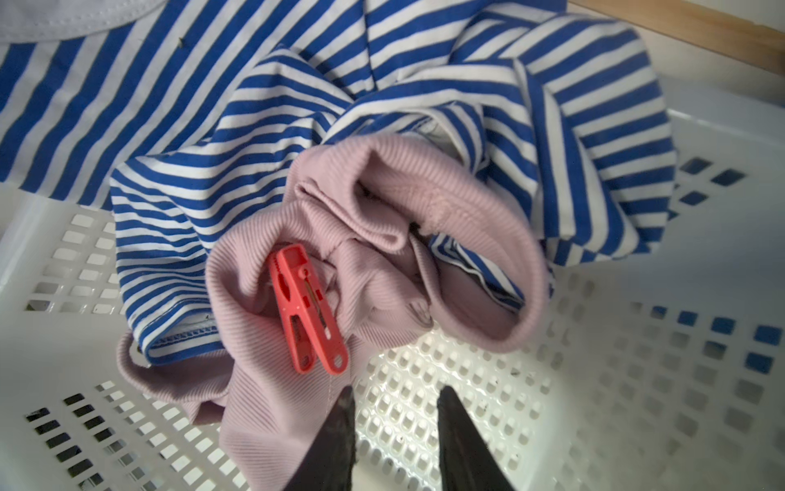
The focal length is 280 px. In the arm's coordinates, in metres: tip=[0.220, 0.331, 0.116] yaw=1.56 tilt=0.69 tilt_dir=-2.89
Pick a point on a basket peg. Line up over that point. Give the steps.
Basket peg: at (308, 310)
Spot straight below the gripper: (424, 350)
Offset right in the image ~ -0.036 m
Offset up in the image ~ 0.028 m
Image right, in the arm's axes = (cos(yaw), sin(yaw)) = (cos(1.56), sin(1.56)) = (0.011, 1.000)
Image up, in the arm's axes = (-sin(yaw), cos(yaw)) = (-1.000, 0.011)
Move = offset right * image right + offset up * image up = -0.036 * (0.011, 1.000) + 0.028 * (-1.000, 0.011) = (-0.028, -0.036) m
New position = tip + move = (0.220, 0.331) + (-0.028, -0.036) = (0.192, 0.295) m
Distance to move = sqrt((-0.028)**2 + (-0.036)**2) = 0.046 m
Lined up before moving (within 0.02 m)? 0.046 >= 0.02, so no
